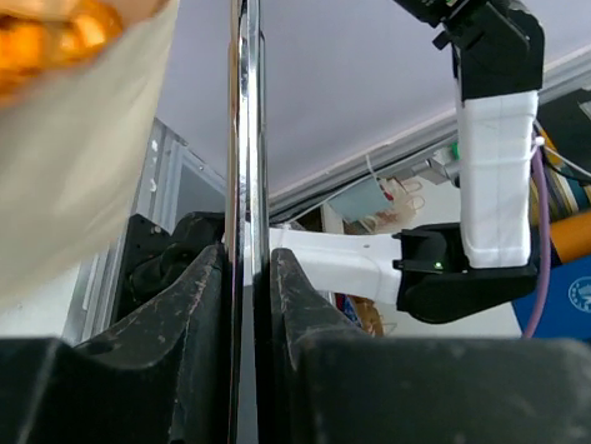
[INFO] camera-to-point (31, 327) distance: 47.4 cm
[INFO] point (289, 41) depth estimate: 67.4 cm
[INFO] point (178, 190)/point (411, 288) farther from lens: point (178, 190)
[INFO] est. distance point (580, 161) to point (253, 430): 70.9 cm
